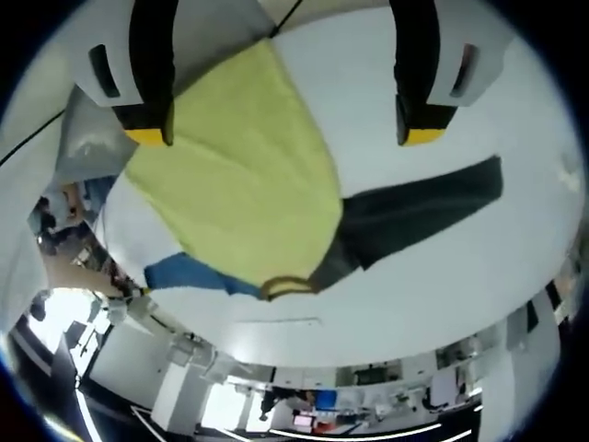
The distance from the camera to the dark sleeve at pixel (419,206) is 24.3 cm.
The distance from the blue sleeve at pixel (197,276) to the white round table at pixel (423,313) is 63.5 cm.
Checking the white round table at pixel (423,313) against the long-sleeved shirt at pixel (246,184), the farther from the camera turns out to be the white round table.
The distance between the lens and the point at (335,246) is 31.8 cm.
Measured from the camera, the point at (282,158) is 24.8 cm away.
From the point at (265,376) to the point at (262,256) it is 343.5 cm.
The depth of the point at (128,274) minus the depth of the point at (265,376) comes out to -203.3 cm.
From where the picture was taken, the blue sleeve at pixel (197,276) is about 46.2 cm away.
